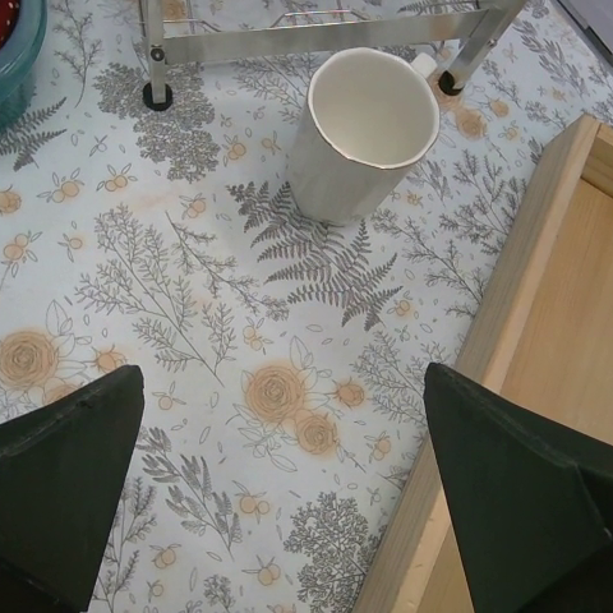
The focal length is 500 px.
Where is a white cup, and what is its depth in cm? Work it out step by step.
Pixel: (370, 118)
Edges: (341, 224), (388, 54)
Span in pixels = sqrt((388 - 341)^2 + (224 - 54)^2) = 176 px
Real span: about 11.8 cm
Depth = focal length * real span / span in pixels = 500 * 11.8 / 176 = 33.5 cm
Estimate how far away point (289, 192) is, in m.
0.401
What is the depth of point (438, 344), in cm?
39.4
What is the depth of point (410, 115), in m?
0.312
